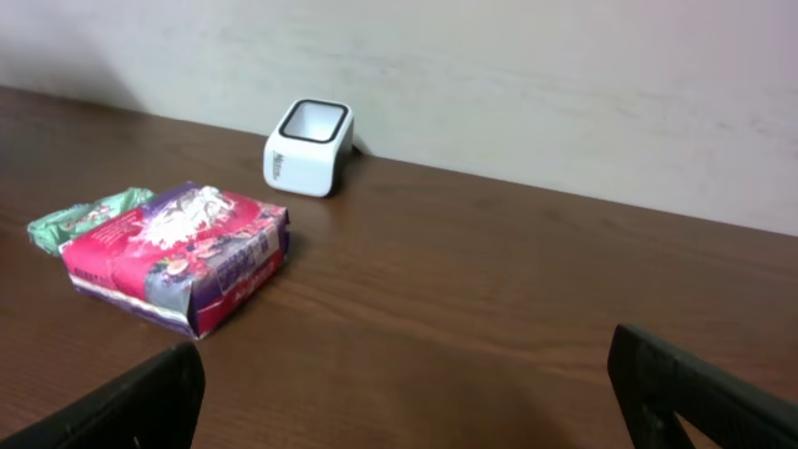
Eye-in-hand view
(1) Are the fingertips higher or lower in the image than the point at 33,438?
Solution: higher
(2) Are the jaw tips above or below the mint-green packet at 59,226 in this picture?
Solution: below
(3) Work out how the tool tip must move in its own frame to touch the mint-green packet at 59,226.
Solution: left: 288 mm, down: 73 mm, forward: 236 mm
